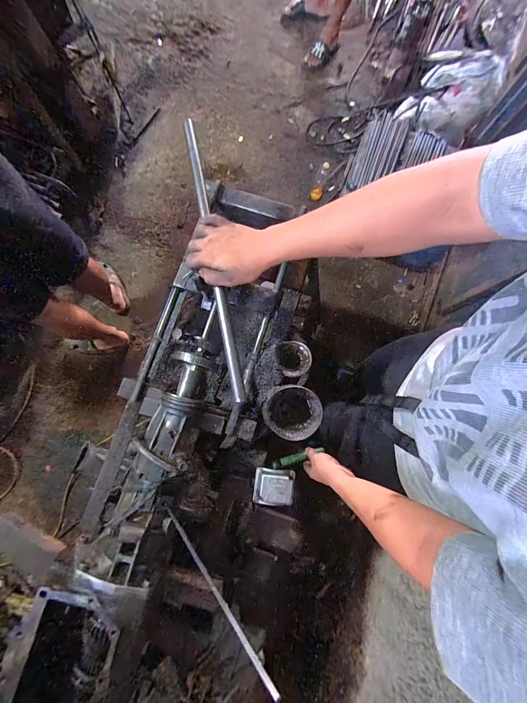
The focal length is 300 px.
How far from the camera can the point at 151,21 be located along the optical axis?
1.70m

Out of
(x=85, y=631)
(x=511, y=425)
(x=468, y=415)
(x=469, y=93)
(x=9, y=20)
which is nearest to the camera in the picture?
(x=511, y=425)

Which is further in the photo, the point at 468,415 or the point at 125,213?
the point at 125,213

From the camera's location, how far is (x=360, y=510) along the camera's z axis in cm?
45.8

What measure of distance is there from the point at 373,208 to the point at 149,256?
4.358 ft

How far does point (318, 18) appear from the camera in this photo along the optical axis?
1698 millimetres

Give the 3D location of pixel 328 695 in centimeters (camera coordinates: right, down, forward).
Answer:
(21.8, 115.6, 101.7)

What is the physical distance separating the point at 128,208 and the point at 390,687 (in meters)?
2.02

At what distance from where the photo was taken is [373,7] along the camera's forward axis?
1.71 metres

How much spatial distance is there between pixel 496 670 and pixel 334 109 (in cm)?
202.3

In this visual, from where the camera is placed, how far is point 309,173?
60.31 inches

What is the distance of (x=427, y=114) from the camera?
1.31 meters

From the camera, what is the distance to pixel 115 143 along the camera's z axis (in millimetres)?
1488

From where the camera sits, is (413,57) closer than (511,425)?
No

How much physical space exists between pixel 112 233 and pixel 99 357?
1.986 feet

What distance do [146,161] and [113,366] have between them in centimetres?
104.9

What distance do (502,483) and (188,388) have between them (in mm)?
467

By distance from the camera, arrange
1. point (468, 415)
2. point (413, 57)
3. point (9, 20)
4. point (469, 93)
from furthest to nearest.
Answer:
point (413, 57), point (469, 93), point (9, 20), point (468, 415)

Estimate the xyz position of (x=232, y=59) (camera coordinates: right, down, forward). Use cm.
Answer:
(-17.6, -164.1, 170.0)

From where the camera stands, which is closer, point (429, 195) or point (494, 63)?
point (429, 195)

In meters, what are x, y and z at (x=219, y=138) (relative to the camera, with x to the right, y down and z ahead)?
(-0.221, -1.082, 1.533)

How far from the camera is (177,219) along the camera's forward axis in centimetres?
146.9

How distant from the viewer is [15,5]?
3.442 feet
